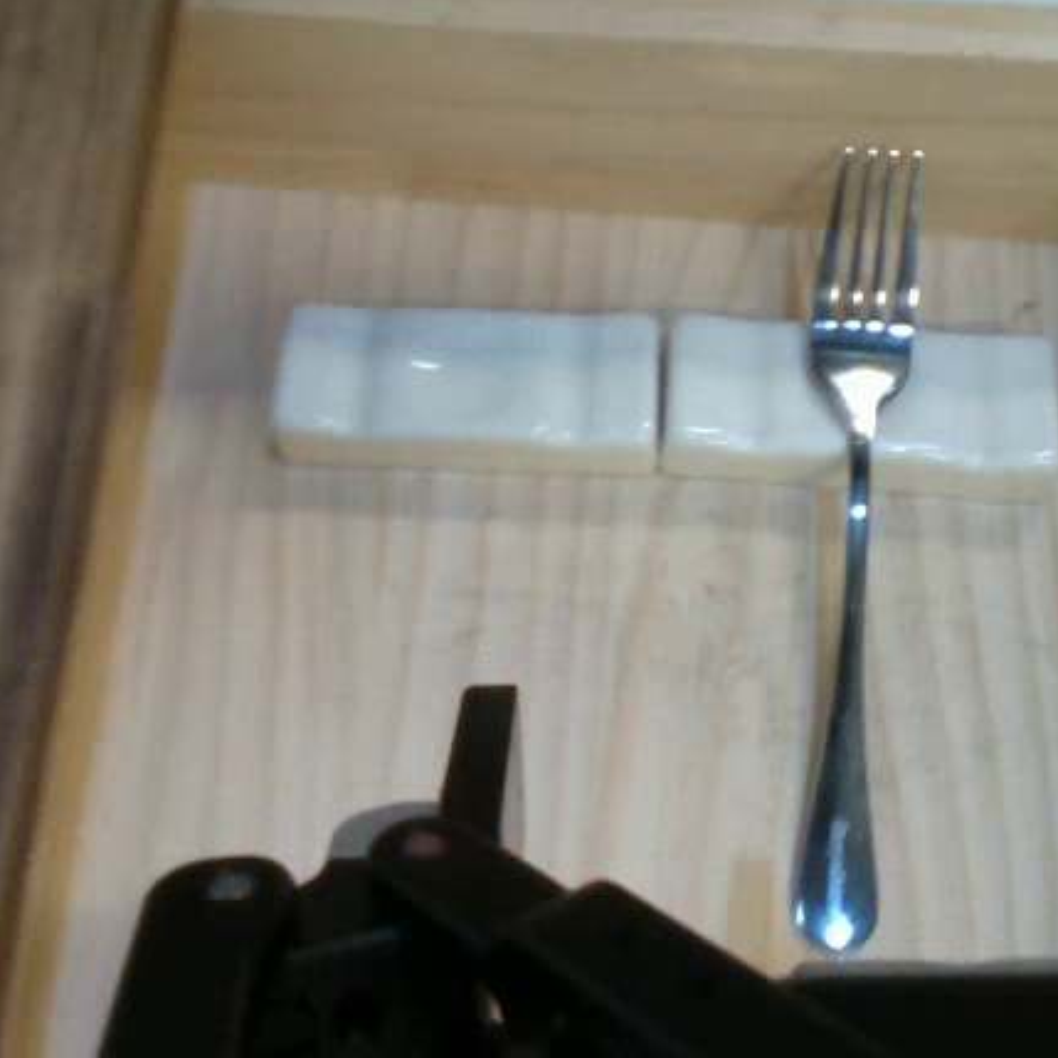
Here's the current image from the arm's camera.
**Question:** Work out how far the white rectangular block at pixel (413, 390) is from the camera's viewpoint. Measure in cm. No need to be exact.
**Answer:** 40

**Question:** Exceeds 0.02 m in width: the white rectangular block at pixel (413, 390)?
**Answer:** Yes.

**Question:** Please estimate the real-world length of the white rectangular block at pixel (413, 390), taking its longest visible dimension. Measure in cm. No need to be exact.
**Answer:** 10

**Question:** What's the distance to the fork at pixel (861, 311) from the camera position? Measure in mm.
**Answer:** 394

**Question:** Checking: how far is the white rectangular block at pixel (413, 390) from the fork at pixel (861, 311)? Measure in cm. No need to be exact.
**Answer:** 12

